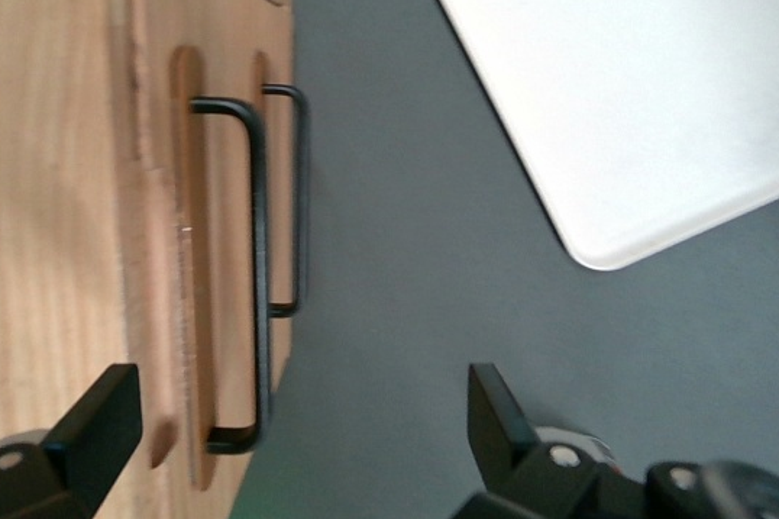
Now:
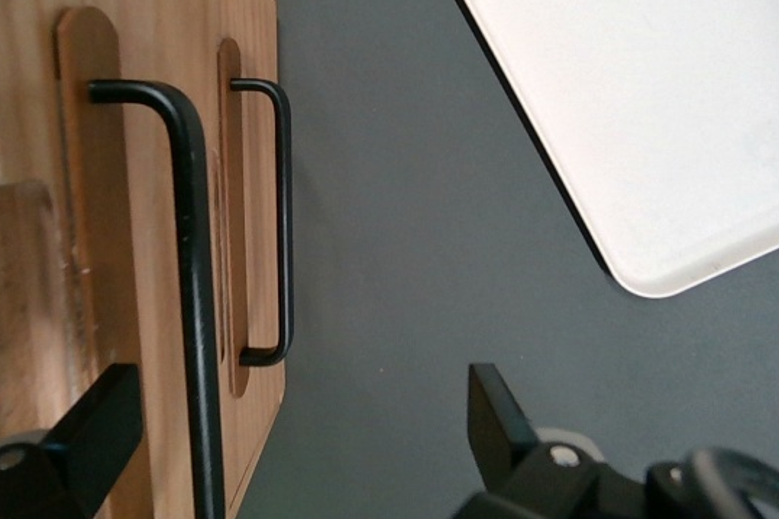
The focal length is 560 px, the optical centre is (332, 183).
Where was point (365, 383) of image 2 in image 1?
[360, 341]
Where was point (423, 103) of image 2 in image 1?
[414, 104]
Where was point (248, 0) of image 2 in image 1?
[273, 17]
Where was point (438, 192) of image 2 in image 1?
[425, 179]
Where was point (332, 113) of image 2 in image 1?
[337, 110]
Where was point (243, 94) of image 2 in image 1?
[270, 97]
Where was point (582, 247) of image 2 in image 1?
[545, 227]
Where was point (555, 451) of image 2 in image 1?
on the gripper
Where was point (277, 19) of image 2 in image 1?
[291, 29]
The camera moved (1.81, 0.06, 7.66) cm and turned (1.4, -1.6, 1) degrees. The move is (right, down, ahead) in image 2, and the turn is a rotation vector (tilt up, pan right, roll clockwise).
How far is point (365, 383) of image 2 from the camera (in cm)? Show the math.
In image 1: (360, 341)
Lens distortion: small
Without the rotation = (360, 341) rotated by (-1.4, 1.6, -1) degrees = (379, 356)
Parallax in y = 356 − 383 = -27 px
Pixels from centre = 356 − 183 = 173 px
Depth = (focal length × move down − pixels from centre × move ahead) ÷ parallax = (560 × 0.06 − 173 × 7.66) ÷ (-27) = (33.6 − 1325.18) ÷ (-27) = -1291.58 ÷ (-27) = 47.8 cm
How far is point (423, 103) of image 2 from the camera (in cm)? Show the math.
In image 1: (414, 104)
Lens distortion: small
Without the rotation = (414, 104) rotated by (-1.4, 1.6, -1) degrees = (428, 116)
Parallax in y = 116 − 103 = 13 px
Pixels from centre = 116 − 183 = -67 px
Depth = (focal length × move down − pixels from centre × move ahead) ÷ parallax = (560 × 0.06 − (-67) × 7.66) ÷ 13 = (33.6 − (-513.22)) ÷ 13 = 546.82 ÷ 13 = 42.1 cm
